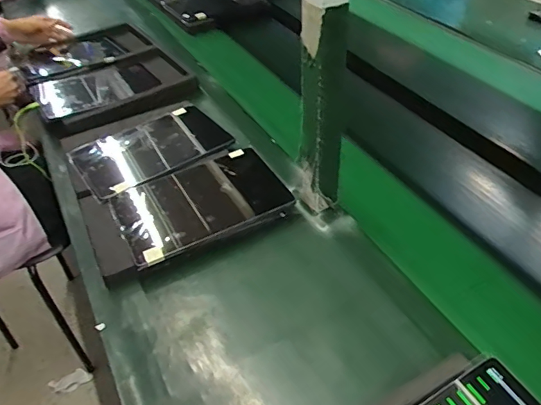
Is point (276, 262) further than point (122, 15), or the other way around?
point (122, 15)

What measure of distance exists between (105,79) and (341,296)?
0.64m

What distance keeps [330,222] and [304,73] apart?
0.23 meters

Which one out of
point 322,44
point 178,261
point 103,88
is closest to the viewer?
point 322,44

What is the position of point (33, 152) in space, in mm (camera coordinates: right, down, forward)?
(-463, -99, 951)

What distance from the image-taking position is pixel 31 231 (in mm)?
905

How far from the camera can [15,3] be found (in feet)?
3.63

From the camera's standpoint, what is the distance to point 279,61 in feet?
4.46

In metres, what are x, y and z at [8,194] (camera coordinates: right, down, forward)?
(-0.470, -0.014, 0.873)

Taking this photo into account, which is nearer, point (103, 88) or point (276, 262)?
point (276, 262)

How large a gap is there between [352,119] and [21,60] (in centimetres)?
65.3

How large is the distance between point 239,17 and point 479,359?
0.98 m

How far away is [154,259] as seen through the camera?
0.63 meters

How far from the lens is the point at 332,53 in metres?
0.59

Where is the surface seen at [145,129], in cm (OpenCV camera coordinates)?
(-21.2, -12.6, 82.5)

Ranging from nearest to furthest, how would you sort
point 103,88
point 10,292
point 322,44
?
point 322,44
point 103,88
point 10,292

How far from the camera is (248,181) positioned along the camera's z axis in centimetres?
75.7

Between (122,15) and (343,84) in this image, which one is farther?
(122,15)

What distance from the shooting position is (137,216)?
676 millimetres

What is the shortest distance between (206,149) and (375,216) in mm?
293

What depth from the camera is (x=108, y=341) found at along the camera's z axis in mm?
574

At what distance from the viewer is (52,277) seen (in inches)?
49.69

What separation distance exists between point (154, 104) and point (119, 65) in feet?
0.50
